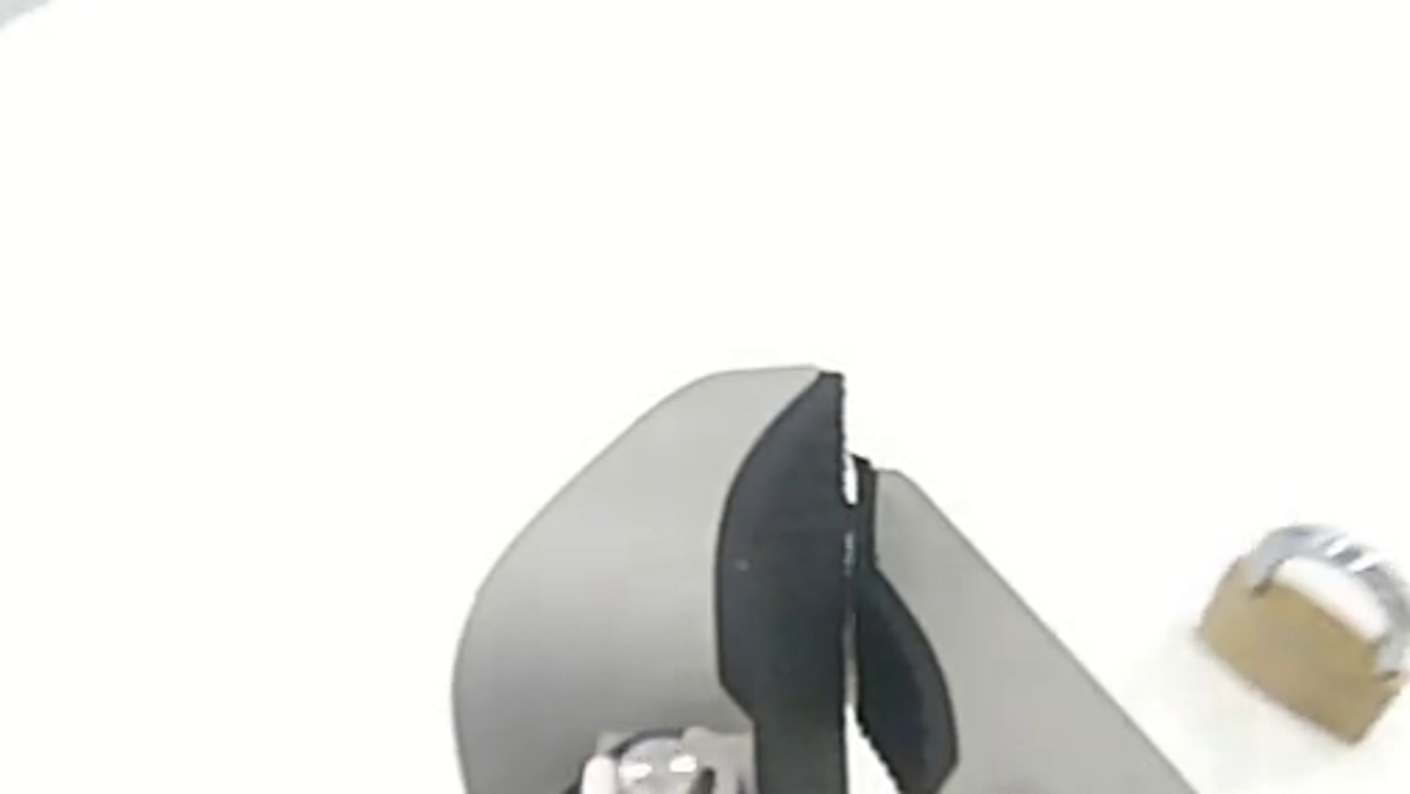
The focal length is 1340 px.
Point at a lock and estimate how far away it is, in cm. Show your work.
Location: (1316, 639)
Endpoints: (1234, 563), (1404, 685)
Apparent span = √((1404 - 1234)² + (685 - 563)²) = 209 px
Physical span ≈ 4.3 cm
Distance = focal length × physical span / apparent span = 1340 × 4.3 / 209 = 27.6 cm
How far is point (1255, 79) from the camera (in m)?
0.416
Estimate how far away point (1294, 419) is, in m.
0.353
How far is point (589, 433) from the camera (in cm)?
35.4
